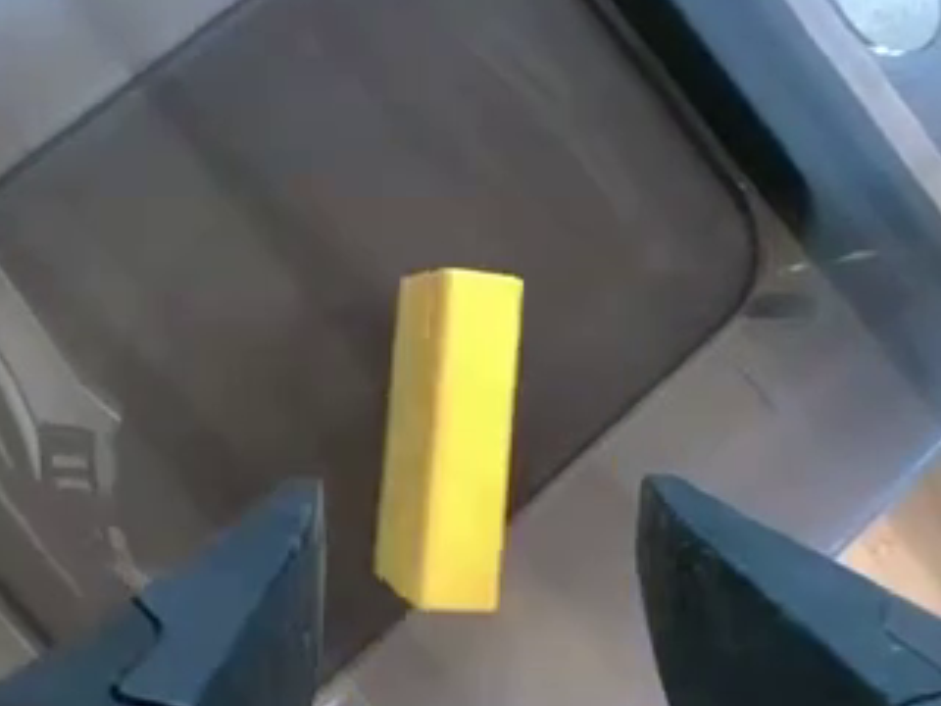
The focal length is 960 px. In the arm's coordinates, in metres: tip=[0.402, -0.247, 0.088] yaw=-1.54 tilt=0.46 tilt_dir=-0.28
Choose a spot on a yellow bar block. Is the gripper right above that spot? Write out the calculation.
Yellow bar block: pixel (445, 436)
Going straight down, the gripper lands at: (402, 482)
Offset right in the picture ≈ 0.006 m
Offset up in the picture ≈ 0.008 m
Picture right, in the arm's axes = (cos(yaw), sin(yaw)) = (cos(-1.54), sin(-1.54)) = (0.031, -1.000)
Picture up, in the arm's axes = (-sin(yaw), cos(yaw)) = (1.000, 0.031)
Move = offset right × picture right + offset up × picture up = 0.006 × (0.031, -1.000) + 0.008 × (1.000, 0.031) = (0.008, -0.006) m
Goal = tip + move = (0.402, -0.247) + (0.008, -0.006) = (0.410, -0.253) m
Length of the move = √(0.008² + (-0.006)²) = 0.010 m
Lined up (within 0.02 m)? 0.010 < 0.02, so yes
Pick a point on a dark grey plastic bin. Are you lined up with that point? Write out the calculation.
Dark grey plastic bin: pixel (824, 172)
Going straight down, the gripper lands at: (402, 482)
Offset right in the picture ≈ 0.090 m
Offset up in the picture ≈ 0.063 m
Picture right, in the arm's axes = (cos(yaw), sin(yaw)) = (cos(-1.54), sin(-1.54)) = (0.031, -1.000)
Picture up, in the arm's axes = (-sin(yaw), cos(yaw)) = (1.000, 0.031)
Move = offset right × picture right + offset up × picture up = 0.090 × (0.031, -1.000) + 0.063 × (1.000, 0.031) = (0.066, -0.088) m
Goal = tip + move = (0.402, -0.247) + (0.066, -0.088) = (0.468, -0.335) m
Length of the move = √(0.066² + (-0.088)²) = 0.110 m
Lined up (within 0.02 m)? 0.110 ≥ 0.02, so no
